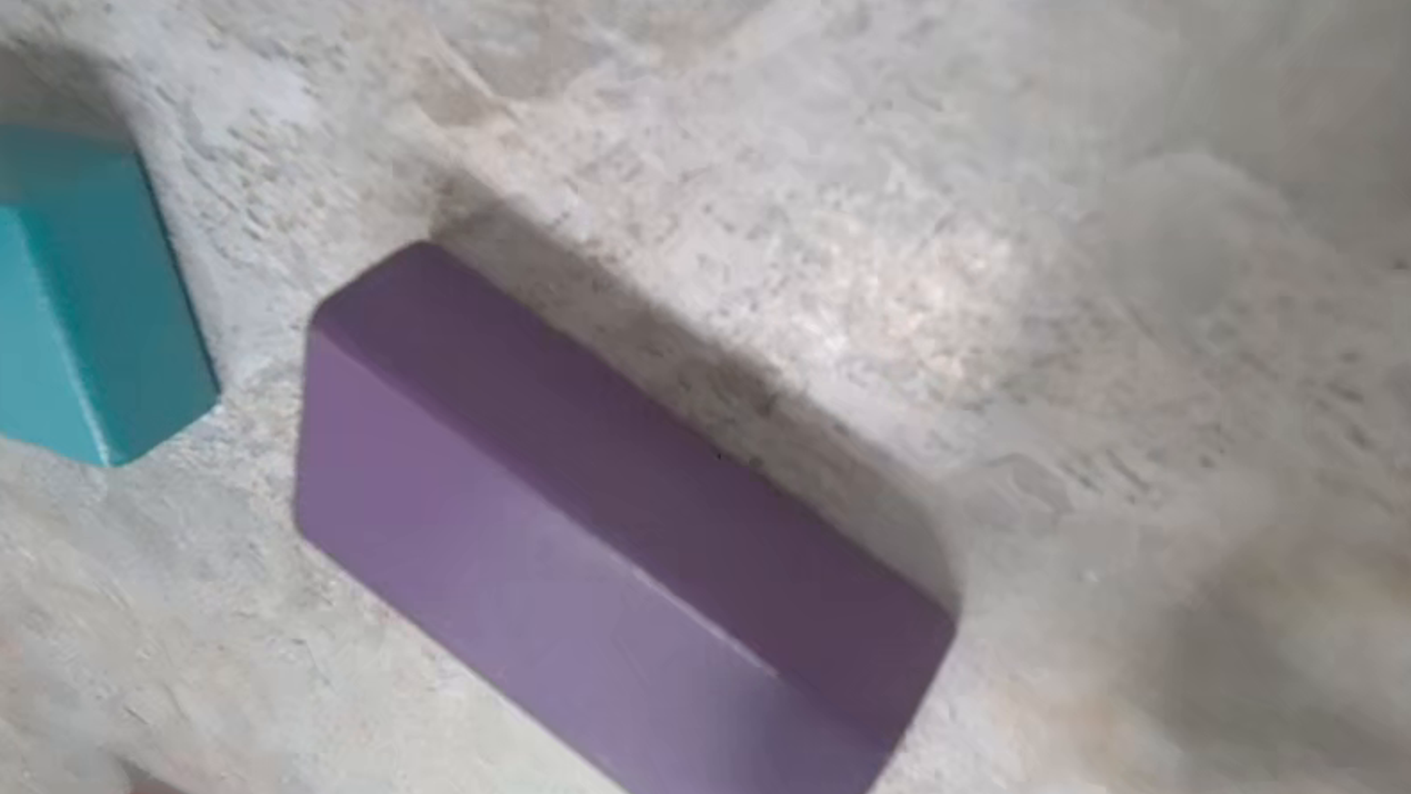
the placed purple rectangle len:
0.059 m
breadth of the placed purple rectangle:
0.029 m
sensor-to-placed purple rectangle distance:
0.096 m
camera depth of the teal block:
0.121 m
